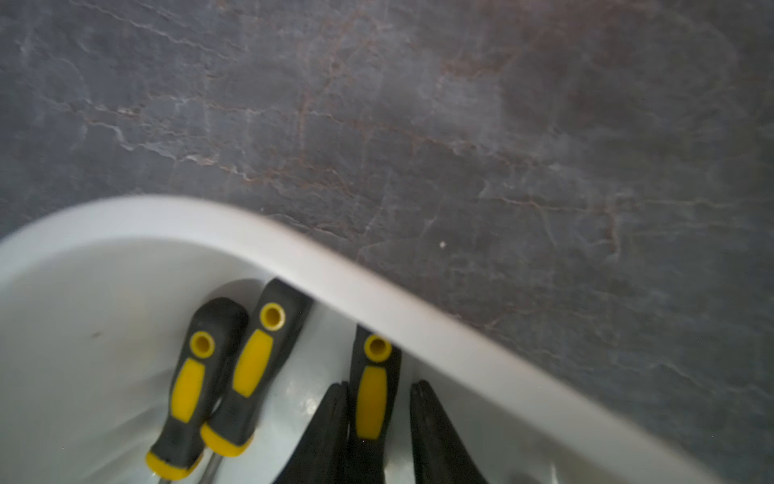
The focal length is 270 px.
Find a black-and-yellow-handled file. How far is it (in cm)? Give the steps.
Location: (219, 321)
Endpoints: (172, 380), (218, 396)
Apparent span = sqrt((218 - 172)^2 + (396 - 380)^2) = 49 px
Actual span: about 1.5 cm
Distance from the camera = focal length * actual span / apparent span = 270 * 1.5 / 49 = 8.3 cm
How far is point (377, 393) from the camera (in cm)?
8.4
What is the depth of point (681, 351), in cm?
9.0
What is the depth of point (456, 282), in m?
0.098
